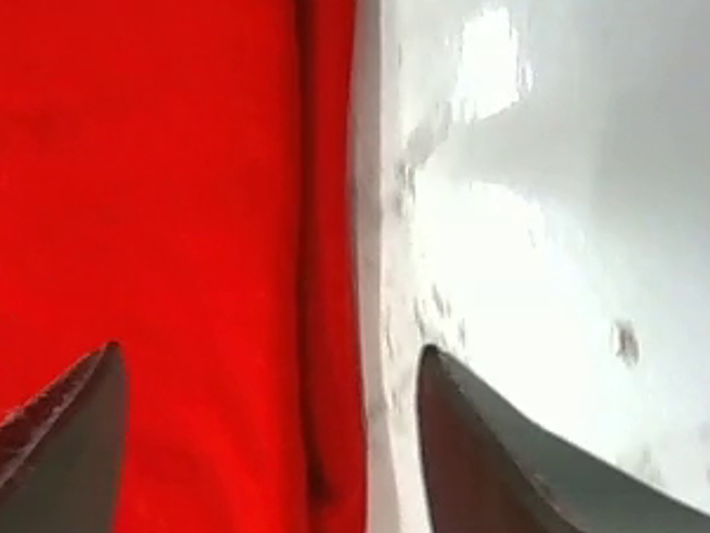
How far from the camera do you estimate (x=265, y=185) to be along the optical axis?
191 millimetres

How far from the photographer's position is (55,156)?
226mm

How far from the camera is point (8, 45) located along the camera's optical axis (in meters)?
0.221

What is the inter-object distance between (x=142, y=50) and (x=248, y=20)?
31 mm

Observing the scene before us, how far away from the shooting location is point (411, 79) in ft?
0.610

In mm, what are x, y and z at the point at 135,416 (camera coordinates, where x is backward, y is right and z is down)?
(-235, -57, 39)

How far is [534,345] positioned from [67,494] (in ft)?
0.376

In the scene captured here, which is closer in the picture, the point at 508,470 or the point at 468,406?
the point at 508,470

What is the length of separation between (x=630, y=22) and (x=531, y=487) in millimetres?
100

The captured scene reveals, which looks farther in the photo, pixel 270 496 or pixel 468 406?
pixel 270 496

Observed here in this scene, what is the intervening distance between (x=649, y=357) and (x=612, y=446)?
0.023 metres

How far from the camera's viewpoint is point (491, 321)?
19.7 centimetres

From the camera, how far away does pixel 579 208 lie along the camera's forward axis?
0.179 m

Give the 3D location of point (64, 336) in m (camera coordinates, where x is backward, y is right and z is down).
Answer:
(-0.247, -0.079, 0.019)

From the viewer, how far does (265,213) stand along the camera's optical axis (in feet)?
0.631

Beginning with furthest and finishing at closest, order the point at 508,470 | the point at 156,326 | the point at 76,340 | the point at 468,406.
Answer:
the point at 76,340 > the point at 156,326 > the point at 468,406 > the point at 508,470

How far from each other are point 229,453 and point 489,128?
0.097 metres

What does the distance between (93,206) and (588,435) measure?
0.416 feet

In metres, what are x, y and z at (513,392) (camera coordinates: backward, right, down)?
(-0.201, 0.033, 0.027)

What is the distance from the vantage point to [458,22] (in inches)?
6.97

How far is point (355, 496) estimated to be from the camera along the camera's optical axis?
22.3cm

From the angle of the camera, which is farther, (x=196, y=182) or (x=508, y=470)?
(x=196, y=182)

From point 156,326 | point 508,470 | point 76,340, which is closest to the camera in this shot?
point 508,470
